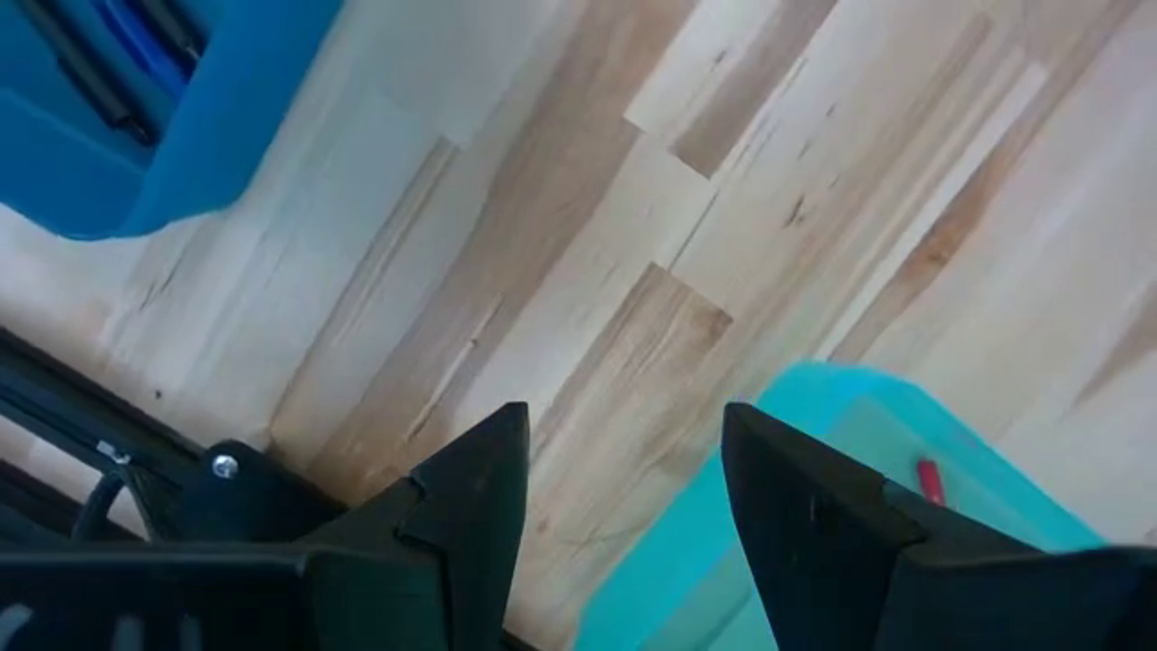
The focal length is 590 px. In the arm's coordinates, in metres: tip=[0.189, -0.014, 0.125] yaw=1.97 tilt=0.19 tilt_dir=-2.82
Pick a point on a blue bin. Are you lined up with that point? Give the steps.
Blue bin: at (677, 599)
Where the gripper would land: (603, 322)
Gap right in the picture ≈ 0.034 m
Gap up in the picture ≈ -0.130 m
Picture right, in the arm's axes = (cos(yaw), sin(yaw)) = (cos(1.97), sin(1.97)) = (-0.389, 0.921)
Picture up, in the arm's axes = (-sin(yaw), cos(yaw)) = (-0.921, -0.389)
Move = gap right × picture right + gap up × picture up = 0.034 × (-0.389, 0.921) + (-0.130) × (-0.921, -0.389) = (0.107, 0.082) m
Goal = tip + move = (0.189, -0.014) + (0.107, 0.082) = (0.296, 0.068) m
Distance to move = √(0.107² + 0.082²) = 0.135 m
Lined up (within 0.02 m)? 0.135 ≥ 0.02, so no
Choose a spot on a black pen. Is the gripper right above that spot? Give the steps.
Black pen: at (85, 71)
Where the gripper would land: (603, 322)
Gap right in the picture ≈ -0.197 m
Gap up in the picture ≈ 0.101 m
Picture right, in the arm's axes = (cos(yaw), sin(yaw)) = (cos(1.97), sin(1.97)) = (-0.389, 0.921)
Picture up, in the arm's axes = (-sin(yaw), cos(yaw)) = (-0.921, -0.389)
Move = gap right × picture right + gap up × picture up = -0.197 × (-0.389, 0.921) + 0.101 × (-0.921, -0.389) = (-0.016, -0.221) m
Goal = tip + move = (0.189, -0.014) + (-0.016, -0.221) = (0.173, -0.235) m
Distance to move = √((-0.016)² + (-0.221)²) = 0.222 m
Lined up (within 0.02 m)? 0.222 ≥ 0.02, so no
